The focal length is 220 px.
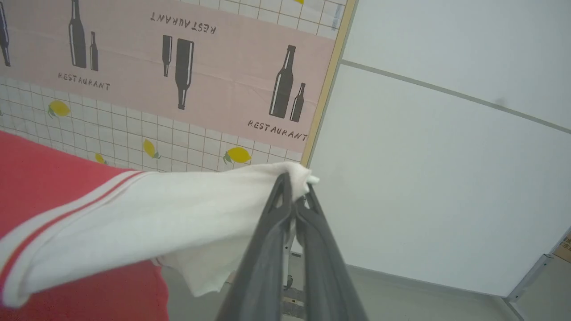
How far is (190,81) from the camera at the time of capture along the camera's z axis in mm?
602

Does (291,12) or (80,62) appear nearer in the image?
(291,12)

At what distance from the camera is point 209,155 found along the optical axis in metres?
0.673

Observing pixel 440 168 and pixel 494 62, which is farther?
pixel 440 168

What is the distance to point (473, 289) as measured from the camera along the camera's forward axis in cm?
103.3

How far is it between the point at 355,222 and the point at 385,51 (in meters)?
0.655

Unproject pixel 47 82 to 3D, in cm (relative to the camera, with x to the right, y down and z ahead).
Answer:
(-70.7, -22.8, 61.3)

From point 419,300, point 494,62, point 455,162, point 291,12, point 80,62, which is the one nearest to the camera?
point 291,12

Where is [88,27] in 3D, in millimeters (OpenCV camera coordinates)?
(-528, -353, 559)

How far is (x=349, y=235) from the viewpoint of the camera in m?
0.956

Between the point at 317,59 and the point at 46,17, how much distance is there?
746 mm

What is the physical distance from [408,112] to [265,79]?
0.510 m

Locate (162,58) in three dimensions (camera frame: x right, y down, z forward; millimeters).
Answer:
(-334, -271, 583)

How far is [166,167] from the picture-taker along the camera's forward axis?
0.691 meters

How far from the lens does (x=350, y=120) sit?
2.570 feet

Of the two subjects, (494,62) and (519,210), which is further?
(519,210)

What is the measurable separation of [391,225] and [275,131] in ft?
2.174

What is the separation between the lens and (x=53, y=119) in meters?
0.652

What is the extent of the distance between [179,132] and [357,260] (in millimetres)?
911

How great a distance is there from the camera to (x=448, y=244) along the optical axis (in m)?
0.950

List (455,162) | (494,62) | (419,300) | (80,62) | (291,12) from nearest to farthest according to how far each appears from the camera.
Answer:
(291,12) → (80,62) → (494,62) → (455,162) → (419,300)

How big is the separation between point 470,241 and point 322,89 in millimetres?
958

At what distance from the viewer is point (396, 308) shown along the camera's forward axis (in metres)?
0.931
